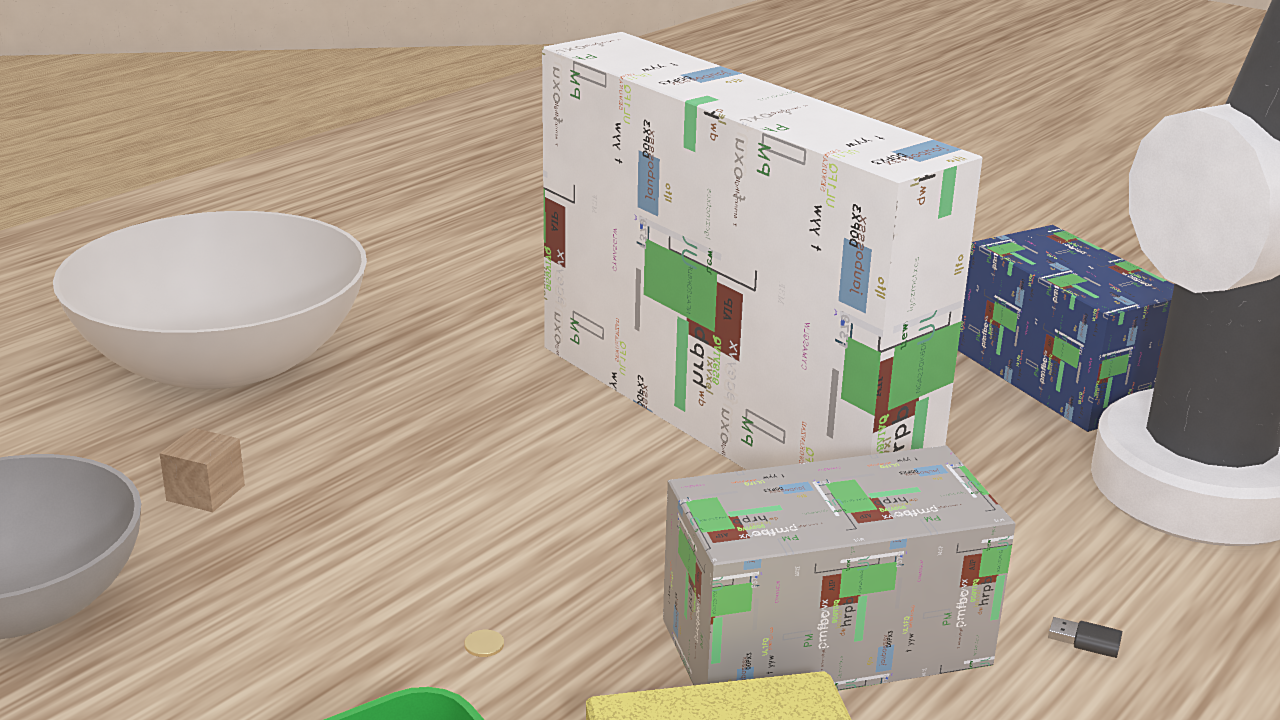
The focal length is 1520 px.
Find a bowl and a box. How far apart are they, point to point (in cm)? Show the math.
Bowl: at (212, 293), depth ≈ 99.2 cm
Box: at (1063, 320), depth ≈ 88.4 cm
Difference in the image plane ≈ 52.5 cm
Depth difference = 99.2 − 88.4 = 10.8 cm
Straight-line distance = √(difference in the image plane² + depth difference²) = √(52.5² + 10.8²) = 53.6 cm
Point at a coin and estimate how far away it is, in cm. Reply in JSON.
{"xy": [484, 643], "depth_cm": 69.5}
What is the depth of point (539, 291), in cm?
104.7
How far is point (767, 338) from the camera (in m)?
0.794
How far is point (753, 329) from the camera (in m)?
0.801
